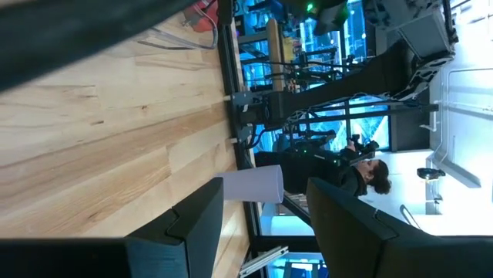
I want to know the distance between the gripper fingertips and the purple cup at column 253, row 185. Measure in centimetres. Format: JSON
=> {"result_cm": 39.4}
